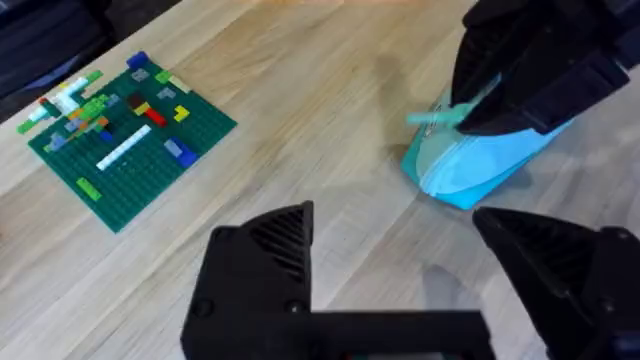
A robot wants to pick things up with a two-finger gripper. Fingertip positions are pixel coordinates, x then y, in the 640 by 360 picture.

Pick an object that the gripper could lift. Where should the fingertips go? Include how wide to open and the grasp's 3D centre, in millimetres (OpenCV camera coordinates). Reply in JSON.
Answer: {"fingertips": [[167, 165], [199, 143]], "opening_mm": 39, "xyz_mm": [-138, -31, 376]}

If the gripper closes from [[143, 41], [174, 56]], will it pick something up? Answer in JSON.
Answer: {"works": false, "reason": "misses"}

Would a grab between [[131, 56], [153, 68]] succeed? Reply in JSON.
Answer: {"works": true}

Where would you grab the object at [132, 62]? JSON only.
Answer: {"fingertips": [[129, 52], [153, 74]]}

